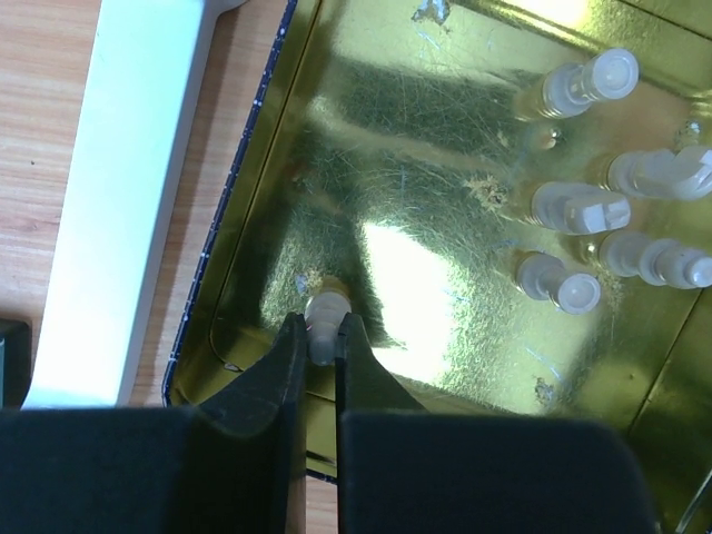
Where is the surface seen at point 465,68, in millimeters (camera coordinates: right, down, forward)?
(38, -68, 165)

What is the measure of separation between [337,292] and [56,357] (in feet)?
0.325

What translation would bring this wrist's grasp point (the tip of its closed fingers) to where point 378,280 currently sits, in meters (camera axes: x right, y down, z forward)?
(0.017, -0.013, 0.029)

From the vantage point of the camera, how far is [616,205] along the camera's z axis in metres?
0.137

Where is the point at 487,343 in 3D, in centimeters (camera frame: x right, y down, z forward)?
(5.1, 2.9, 18.5)

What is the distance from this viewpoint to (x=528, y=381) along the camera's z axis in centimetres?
18.8

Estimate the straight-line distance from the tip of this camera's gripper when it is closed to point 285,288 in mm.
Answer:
34

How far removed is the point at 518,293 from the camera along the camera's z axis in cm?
18.1

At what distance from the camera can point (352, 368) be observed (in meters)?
0.096

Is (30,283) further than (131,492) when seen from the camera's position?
Yes

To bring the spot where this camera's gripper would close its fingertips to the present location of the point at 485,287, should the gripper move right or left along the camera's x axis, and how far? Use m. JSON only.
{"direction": "right", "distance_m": 0.057}

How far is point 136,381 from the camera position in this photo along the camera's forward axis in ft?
0.600

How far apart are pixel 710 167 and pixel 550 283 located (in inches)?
2.14

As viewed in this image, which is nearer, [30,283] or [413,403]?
[413,403]

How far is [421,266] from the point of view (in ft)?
0.582

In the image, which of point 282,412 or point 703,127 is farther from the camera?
point 703,127

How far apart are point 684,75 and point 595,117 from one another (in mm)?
34

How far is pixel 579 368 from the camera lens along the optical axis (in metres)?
0.187

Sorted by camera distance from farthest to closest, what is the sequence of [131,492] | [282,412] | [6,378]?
[6,378]
[282,412]
[131,492]

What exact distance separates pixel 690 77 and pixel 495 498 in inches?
7.63

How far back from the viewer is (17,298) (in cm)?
17.5

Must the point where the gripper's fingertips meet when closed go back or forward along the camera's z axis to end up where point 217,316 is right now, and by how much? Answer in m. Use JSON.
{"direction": "forward", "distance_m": 0.027}

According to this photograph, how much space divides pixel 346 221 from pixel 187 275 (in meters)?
0.063

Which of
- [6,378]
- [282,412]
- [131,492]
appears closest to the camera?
[131,492]

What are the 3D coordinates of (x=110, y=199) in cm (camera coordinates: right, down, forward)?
(-7.8, -2.1, 15.1)

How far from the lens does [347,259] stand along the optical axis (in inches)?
6.91

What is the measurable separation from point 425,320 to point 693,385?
0.315 feet
